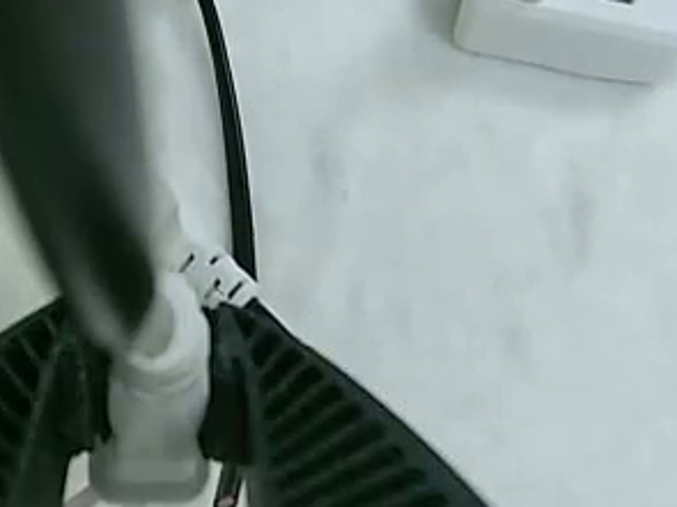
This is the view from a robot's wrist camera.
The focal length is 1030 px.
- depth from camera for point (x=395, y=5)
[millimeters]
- Approximately 243 millimeters.
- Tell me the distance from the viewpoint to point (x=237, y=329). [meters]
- Approximately 0.13 meters.
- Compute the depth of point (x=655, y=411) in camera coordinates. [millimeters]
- Approximately 213 millimeters.
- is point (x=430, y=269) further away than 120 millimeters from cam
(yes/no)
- Yes.
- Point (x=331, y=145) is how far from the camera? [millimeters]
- Approximately 228 millimeters.
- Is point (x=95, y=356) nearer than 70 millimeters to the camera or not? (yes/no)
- No.
